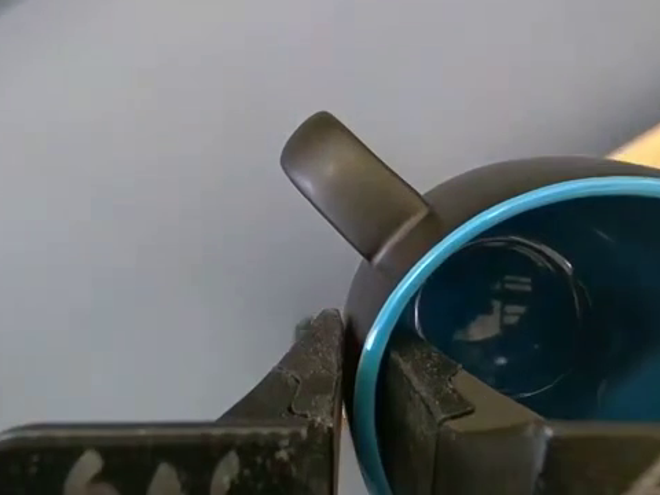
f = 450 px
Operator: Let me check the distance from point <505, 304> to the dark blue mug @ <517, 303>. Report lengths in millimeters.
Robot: 4
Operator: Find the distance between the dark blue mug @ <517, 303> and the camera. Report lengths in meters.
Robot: 0.138
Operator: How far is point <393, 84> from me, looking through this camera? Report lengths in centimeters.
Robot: 26.5
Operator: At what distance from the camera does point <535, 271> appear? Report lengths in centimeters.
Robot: 13.6
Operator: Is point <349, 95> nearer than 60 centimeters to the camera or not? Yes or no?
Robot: Yes.
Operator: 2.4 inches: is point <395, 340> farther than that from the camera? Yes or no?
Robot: Yes.
